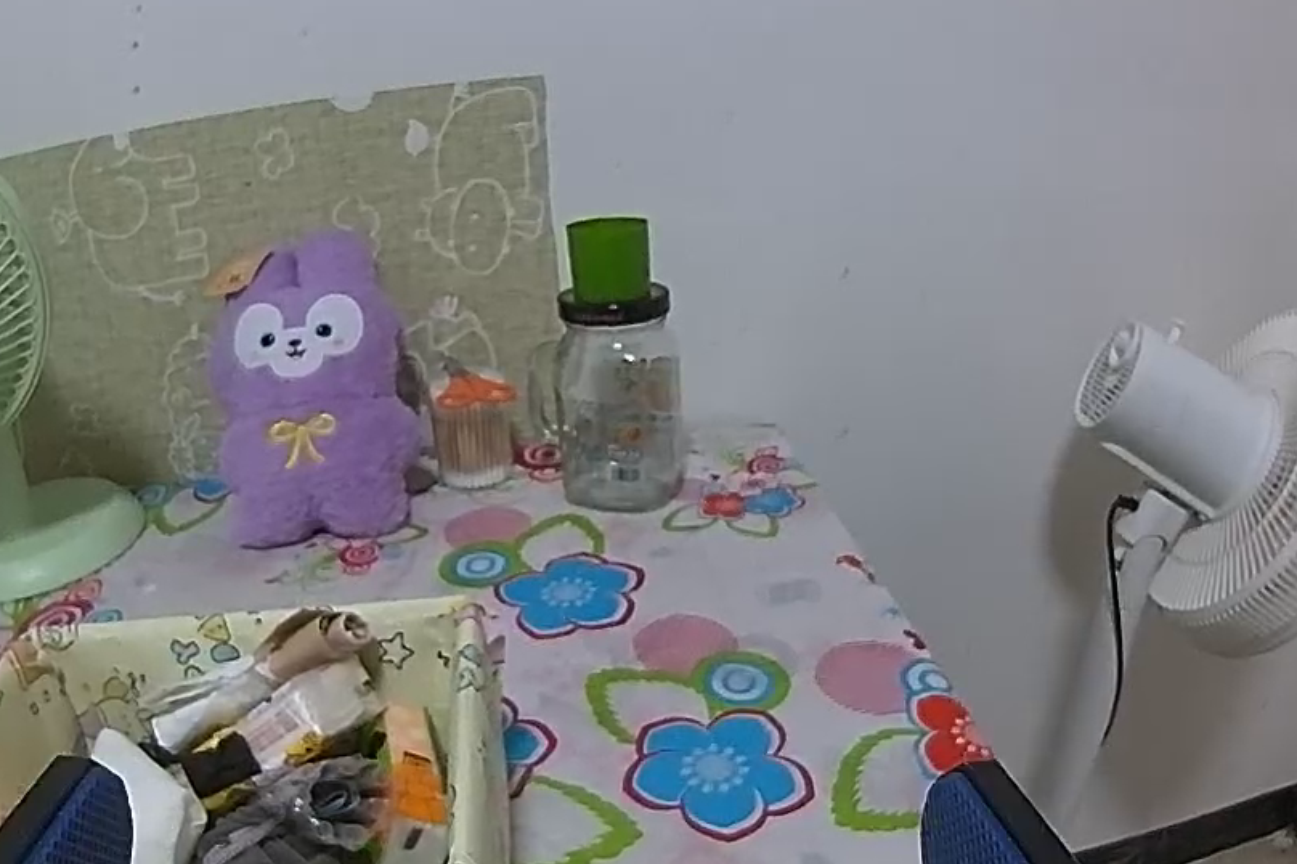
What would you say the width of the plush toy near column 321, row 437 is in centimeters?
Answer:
12.3
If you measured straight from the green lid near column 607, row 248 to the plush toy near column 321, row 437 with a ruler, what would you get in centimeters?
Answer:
21.8
